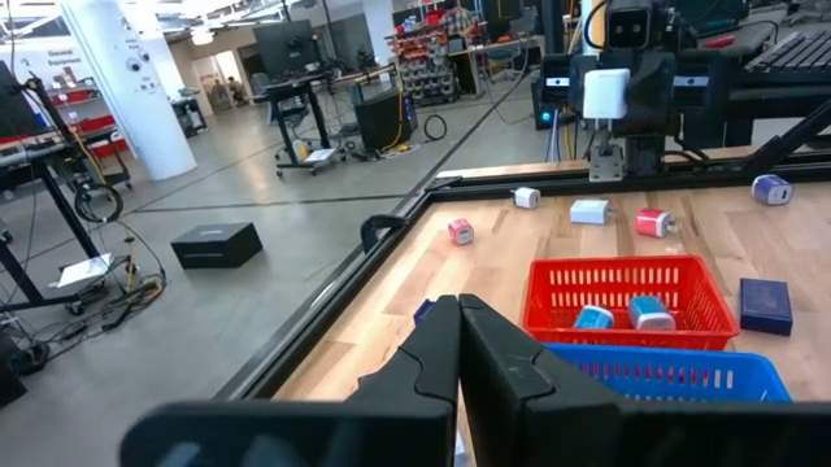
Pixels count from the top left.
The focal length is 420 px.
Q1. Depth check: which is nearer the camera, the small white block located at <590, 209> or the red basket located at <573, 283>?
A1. the red basket

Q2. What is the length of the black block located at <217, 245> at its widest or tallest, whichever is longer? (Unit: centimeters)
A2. 61.9 centimeters

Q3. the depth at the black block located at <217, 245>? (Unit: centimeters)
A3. 272.9 centimeters

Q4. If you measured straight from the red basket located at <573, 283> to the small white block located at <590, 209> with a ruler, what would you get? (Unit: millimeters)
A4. 210 millimeters

